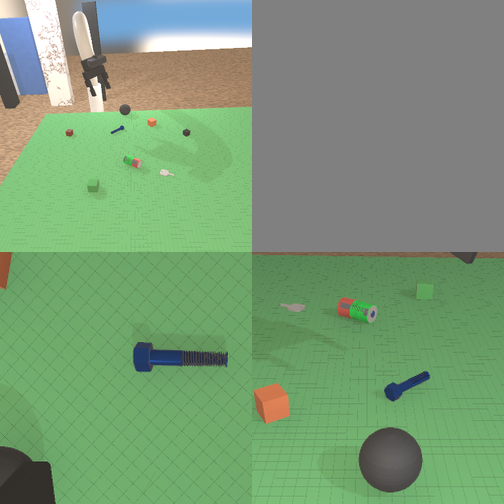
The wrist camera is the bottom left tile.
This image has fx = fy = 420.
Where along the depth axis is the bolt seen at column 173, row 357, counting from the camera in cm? Approximately 29.9 cm.
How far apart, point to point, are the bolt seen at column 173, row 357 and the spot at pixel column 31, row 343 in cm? Approximately 11.6 cm.
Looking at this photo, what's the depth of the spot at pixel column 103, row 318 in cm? Approximately 33.0 cm.
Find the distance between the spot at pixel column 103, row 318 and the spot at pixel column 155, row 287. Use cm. Approximately 4.6 cm.
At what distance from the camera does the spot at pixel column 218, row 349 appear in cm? Approximately 30.6 cm.
